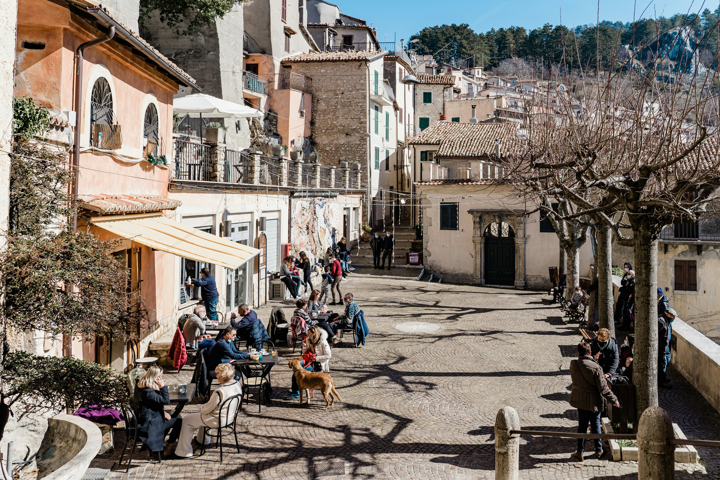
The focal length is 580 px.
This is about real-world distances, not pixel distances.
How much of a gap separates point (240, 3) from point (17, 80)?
23.1 m

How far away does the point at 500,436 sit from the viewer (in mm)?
6164

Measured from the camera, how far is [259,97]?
3338cm

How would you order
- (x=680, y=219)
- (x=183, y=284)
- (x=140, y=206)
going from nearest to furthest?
1. (x=680, y=219)
2. (x=140, y=206)
3. (x=183, y=284)

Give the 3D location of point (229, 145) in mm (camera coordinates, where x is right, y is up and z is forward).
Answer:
(-6505, 4723, 29047)

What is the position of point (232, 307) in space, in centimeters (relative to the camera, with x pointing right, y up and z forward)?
(-371, -194, 1688)

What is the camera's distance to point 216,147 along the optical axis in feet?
51.1

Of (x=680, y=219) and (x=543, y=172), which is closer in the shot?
(x=680, y=219)

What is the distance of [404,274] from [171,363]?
17.1 metres

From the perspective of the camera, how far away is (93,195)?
970 cm

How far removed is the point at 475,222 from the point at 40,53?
2196 cm

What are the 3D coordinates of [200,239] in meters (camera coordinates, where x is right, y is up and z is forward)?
(-3.21, 0.00, 11.77)

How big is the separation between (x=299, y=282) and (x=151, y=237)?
969 centimetres

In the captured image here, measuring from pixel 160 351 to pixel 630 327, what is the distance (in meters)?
11.7

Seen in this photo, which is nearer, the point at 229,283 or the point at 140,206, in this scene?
the point at 140,206

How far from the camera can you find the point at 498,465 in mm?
6242

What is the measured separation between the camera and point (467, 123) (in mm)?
34656

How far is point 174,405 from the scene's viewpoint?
9.41 m

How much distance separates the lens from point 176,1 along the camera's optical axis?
85.1ft

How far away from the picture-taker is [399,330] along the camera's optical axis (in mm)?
15609

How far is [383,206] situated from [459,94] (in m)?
26.6

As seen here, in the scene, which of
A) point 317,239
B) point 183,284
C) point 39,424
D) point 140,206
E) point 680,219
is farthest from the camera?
point 317,239

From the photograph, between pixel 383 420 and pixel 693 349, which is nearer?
pixel 383 420
